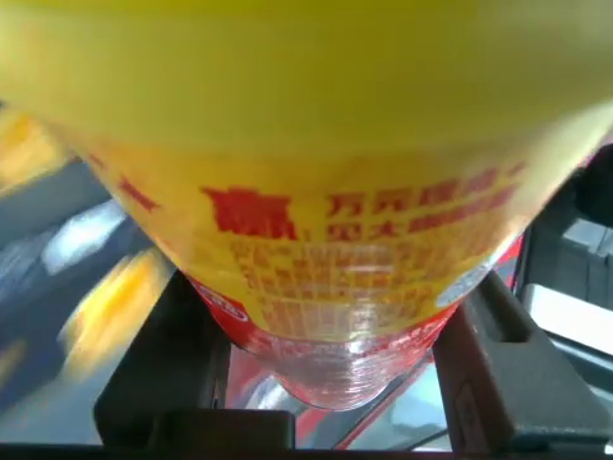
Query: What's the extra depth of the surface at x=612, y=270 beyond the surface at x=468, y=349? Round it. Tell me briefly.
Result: The surface at x=612, y=270 sits 38 centimetres further back.
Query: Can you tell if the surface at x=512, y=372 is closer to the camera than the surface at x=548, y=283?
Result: yes
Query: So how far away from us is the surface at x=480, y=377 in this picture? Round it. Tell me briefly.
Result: Estimated at 8 centimetres.
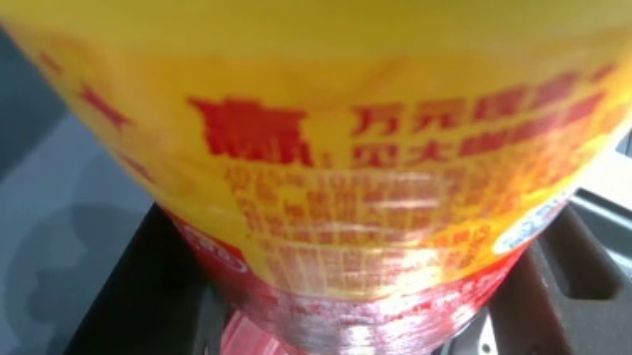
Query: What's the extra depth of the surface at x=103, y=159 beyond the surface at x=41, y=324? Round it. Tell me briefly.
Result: The surface at x=103, y=159 sits 5 centimetres further back.
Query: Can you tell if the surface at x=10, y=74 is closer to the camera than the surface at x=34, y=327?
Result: no
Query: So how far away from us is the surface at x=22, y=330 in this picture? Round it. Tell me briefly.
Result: Estimated at 24 centimetres.
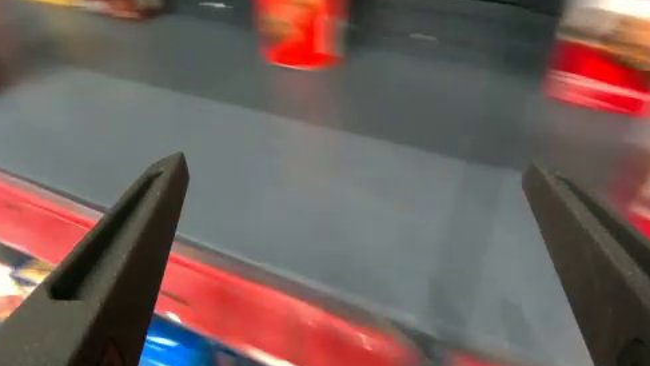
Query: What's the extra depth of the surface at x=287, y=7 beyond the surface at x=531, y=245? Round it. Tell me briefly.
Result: The surface at x=287, y=7 sits 13 centimetres further back.
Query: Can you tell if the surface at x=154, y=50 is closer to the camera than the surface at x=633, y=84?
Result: no
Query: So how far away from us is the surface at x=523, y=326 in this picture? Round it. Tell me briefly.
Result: Estimated at 20 centimetres.
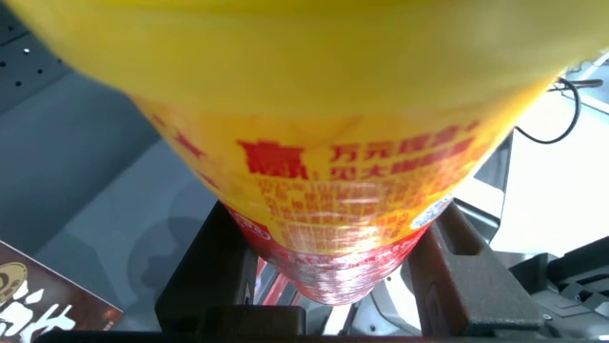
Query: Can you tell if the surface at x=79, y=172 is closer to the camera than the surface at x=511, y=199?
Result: yes
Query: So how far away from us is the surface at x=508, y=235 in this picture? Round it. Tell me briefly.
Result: Estimated at 44 centimetres.
